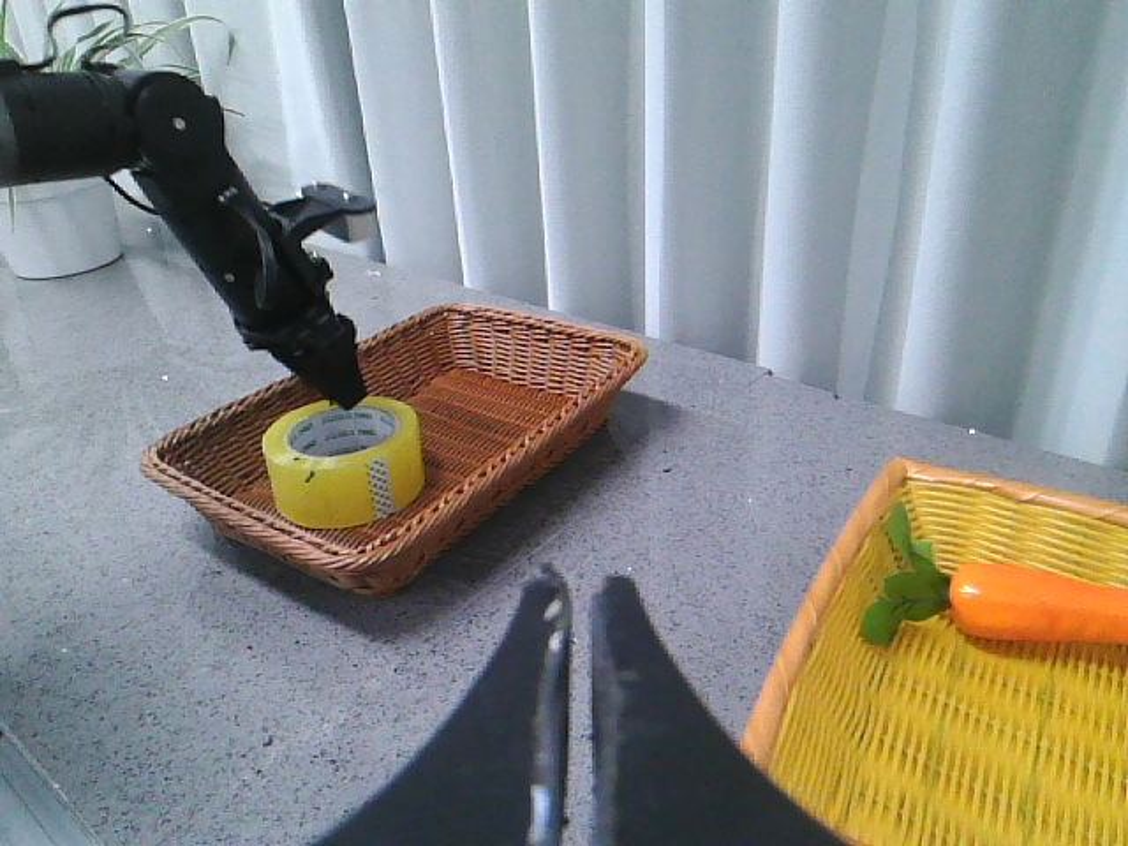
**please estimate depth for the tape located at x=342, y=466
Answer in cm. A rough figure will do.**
58 cm

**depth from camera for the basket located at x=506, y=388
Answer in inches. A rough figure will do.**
31 in

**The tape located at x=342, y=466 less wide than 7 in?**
yes

